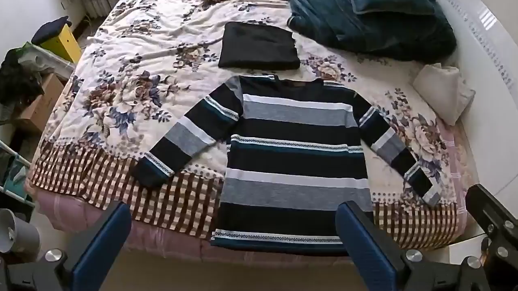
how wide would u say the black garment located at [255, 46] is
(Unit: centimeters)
28.6 centimeters
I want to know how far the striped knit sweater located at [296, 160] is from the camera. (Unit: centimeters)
68.6 centimeters
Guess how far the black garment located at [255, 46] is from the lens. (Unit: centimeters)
92.1 centimeters
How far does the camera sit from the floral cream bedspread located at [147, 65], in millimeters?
930 millimeters
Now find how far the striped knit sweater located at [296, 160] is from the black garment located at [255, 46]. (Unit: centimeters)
47.7 centimeters
